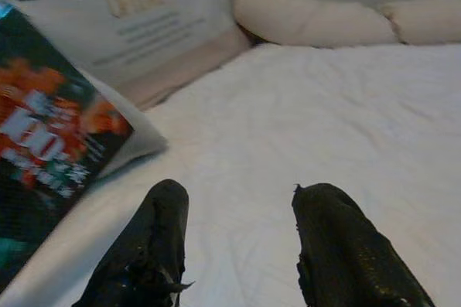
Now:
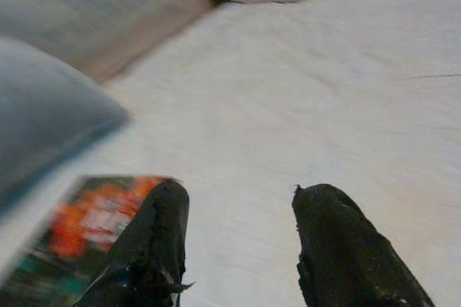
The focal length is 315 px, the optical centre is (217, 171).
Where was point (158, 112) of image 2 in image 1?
[194, 143]
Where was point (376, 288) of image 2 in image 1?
on the gripper
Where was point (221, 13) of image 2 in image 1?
[259, 52]
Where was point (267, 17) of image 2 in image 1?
[304, 60]
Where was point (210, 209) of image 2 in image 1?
[242, 246]
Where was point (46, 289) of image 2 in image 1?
out of view
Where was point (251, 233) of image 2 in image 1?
[282, 276]
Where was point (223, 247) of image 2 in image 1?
[253, 287]
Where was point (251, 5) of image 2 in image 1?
[289, 48]
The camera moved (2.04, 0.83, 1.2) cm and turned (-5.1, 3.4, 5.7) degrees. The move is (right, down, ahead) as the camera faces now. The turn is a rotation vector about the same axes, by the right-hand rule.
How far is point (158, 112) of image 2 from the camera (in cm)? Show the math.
Match in image 1: (194, 143)
Lens distortion: small
Corrected for the turn = (194, 143) rotated by (5.1, -3.4, -5.7) degrees = (171, 118)
Disparity in x = 171 − 158 = 13 px
Pixels from centre = 171 − 217 = -46 px
Depth = (focal length × move right − pixels from centre × move ahead) ÷ disparity = (315 × 2.04 − (-46) × 1.2) ÷ 13 = (642.6 − (-55.2)) ÷ 13 = 697.8 ÷ 13 = 53.7 cm
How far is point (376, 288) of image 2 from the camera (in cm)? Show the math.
Match in image 1: it moves with the camera, so can't triangulate
Depth by eye ≈ 5.8 cm
